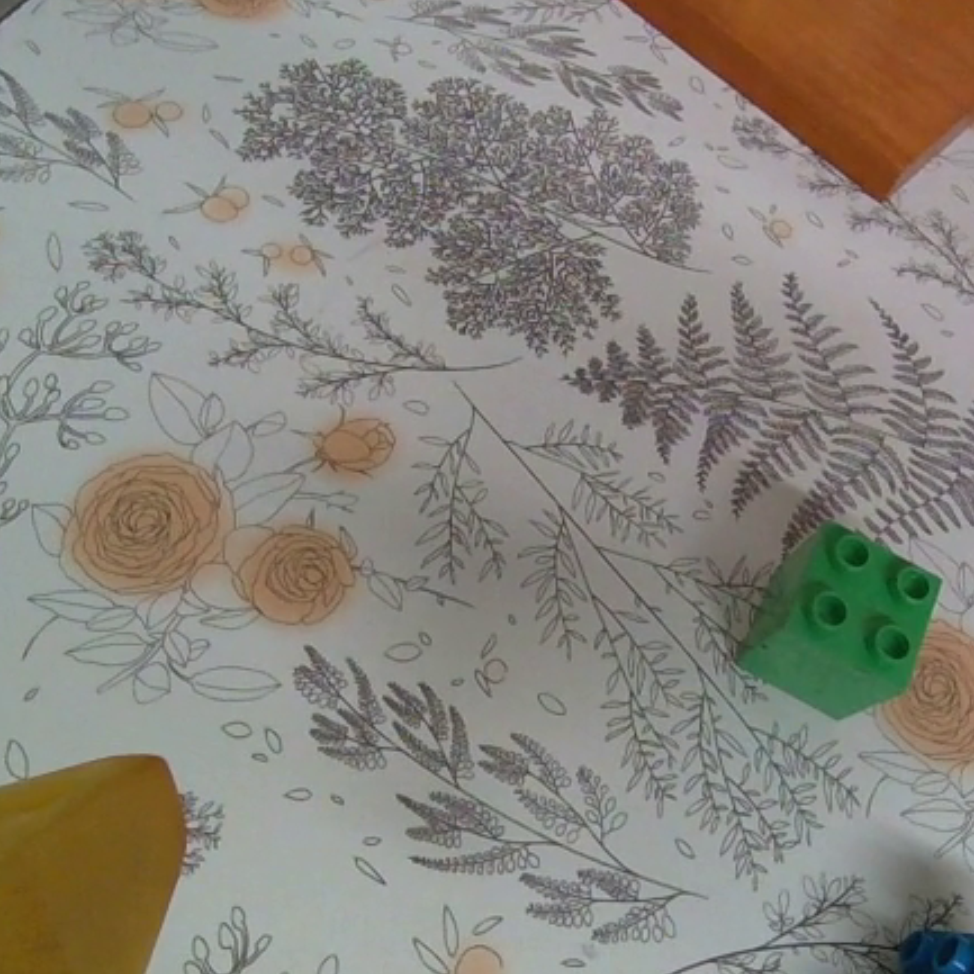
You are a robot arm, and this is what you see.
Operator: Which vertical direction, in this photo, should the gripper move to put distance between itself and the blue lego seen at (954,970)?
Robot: up
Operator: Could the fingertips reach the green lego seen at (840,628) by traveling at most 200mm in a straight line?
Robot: yep
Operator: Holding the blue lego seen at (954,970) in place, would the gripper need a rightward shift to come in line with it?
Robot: yep
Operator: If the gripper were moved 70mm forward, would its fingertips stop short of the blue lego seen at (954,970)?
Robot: nope
